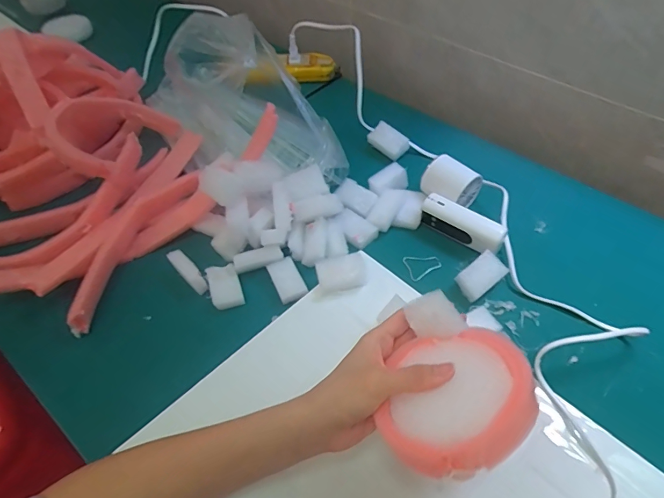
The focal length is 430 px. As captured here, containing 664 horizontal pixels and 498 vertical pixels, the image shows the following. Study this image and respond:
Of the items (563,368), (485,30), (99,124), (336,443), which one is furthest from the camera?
(485,30)

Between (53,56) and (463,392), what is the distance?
0.628 metres

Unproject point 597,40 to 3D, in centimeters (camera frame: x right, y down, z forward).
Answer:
(35.7, -27.9, 56.5)

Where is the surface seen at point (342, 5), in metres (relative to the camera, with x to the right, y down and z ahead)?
(0.022, -0.466, 0.834)

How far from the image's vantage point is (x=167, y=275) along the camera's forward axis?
0.457 metres

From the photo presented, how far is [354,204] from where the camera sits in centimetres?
51.1

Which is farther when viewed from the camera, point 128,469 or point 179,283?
point 179,283

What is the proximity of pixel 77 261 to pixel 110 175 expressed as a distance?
0.357ft

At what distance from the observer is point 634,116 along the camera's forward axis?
582mm

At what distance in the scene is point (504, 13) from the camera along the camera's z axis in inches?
24.66

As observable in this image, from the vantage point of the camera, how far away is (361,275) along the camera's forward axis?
442mm

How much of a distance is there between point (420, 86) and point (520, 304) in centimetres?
51.7

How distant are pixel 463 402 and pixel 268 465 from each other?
141 mm

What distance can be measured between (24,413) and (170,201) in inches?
18.55

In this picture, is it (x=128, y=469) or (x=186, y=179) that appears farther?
(x=186, y=179)

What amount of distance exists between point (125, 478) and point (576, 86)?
0.712 meters

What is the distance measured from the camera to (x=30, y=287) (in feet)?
1.407

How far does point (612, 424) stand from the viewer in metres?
0.351

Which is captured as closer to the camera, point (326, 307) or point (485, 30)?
point (326, 307)

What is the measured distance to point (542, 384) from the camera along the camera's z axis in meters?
0.371

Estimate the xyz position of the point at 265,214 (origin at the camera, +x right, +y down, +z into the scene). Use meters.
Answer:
(-0.071, -0.037, 0.466)

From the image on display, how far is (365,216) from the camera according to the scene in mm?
506

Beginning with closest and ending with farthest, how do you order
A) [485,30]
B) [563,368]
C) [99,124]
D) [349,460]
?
[349,460], [563,368], [99,124], [485,30]
